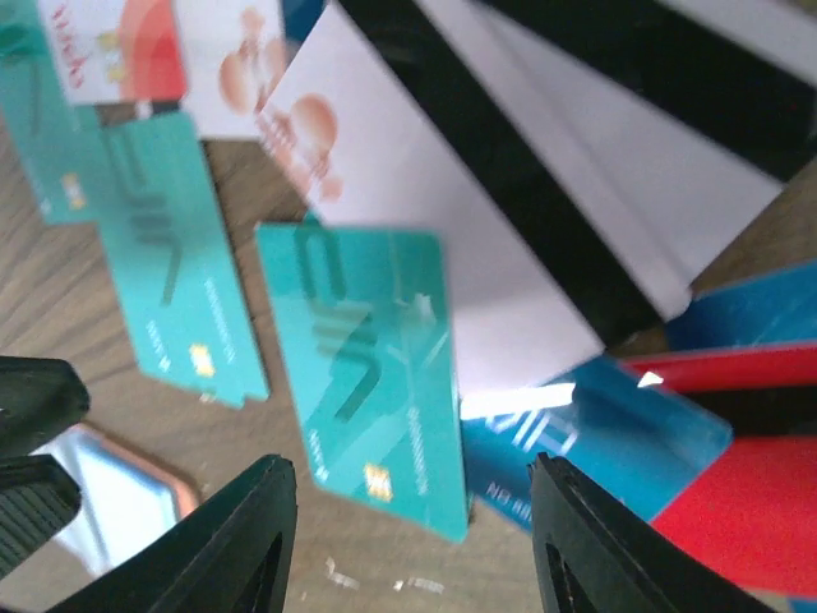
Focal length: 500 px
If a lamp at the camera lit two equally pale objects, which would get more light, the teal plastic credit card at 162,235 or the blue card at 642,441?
the blue card
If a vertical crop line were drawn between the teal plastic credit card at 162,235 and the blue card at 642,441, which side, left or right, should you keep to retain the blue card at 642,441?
right
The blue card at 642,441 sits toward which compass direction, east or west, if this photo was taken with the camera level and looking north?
east
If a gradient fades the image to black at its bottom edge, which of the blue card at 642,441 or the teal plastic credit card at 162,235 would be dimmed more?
the blue card
